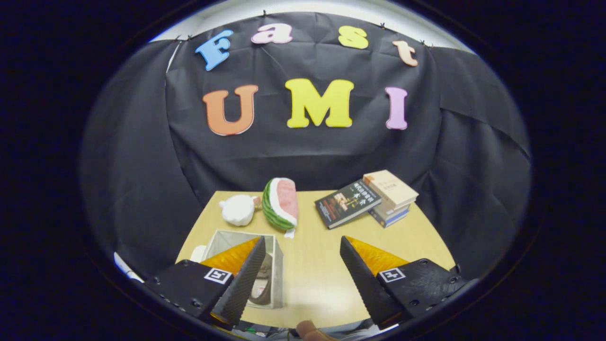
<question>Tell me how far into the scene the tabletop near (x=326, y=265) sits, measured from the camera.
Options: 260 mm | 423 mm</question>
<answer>423 mm</answer>
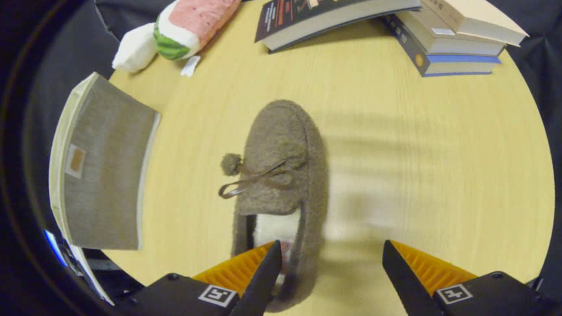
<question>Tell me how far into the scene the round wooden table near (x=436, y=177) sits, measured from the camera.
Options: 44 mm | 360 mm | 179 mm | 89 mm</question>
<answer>179 mm</answer>
